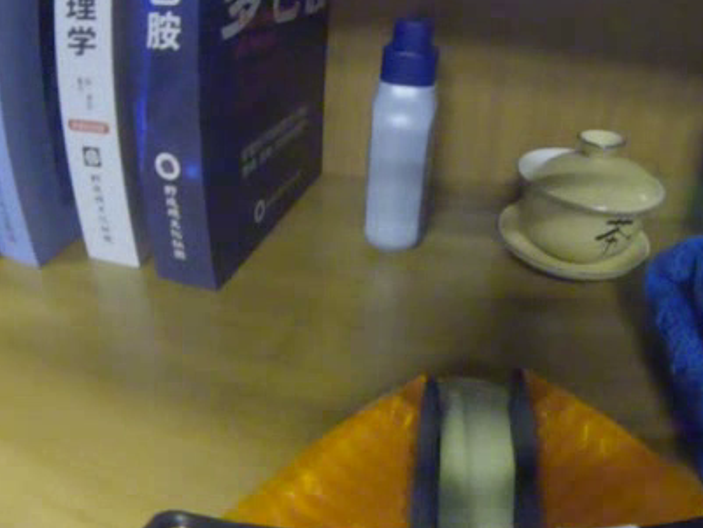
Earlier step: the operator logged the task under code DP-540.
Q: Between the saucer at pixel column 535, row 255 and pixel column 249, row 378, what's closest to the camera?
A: Pixel column 249, row 378.
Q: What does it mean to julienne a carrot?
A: Cut it into thin matchsticks
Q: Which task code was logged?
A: DP-540
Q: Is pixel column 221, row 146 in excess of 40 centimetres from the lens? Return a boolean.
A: False
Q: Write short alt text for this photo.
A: Books, a capped bottle and a lidded tea bowl stand on wood in front of an orange gripper.
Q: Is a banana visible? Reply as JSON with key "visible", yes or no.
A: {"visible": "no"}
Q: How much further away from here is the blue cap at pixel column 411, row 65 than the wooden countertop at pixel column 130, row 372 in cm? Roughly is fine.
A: 4 centimetres.
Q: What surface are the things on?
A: They are standing on a smooth, light brown wooden surface.
